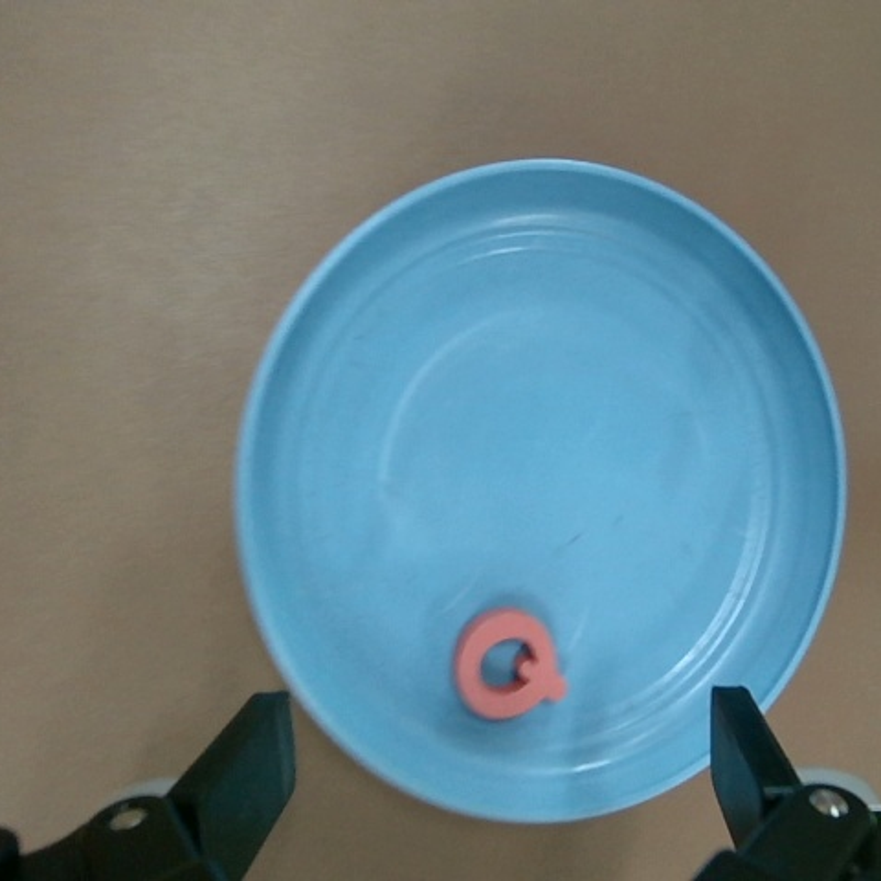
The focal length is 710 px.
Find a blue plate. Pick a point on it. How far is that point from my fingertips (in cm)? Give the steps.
Where the fingertips would meet: at (502, 702), depth ~ 16.4 cm
Blue plate: at (542, 395), depth ~ 23.4 cm
Forward = object depth - fingertip depth = 23.4 - 16.4 = 7.0 cm
Right of the fingertips ~ 0.8 cm
Down from the fingertips ~ -7.5 cm
Distance = sqrt(forward**2 + right**2 + down**2) = sqrt(7.0**2 + 0.8**2 + (-7.5)**2) = 10.3 cm
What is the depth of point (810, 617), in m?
0.245
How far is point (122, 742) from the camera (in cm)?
19.2
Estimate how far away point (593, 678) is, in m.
0.237
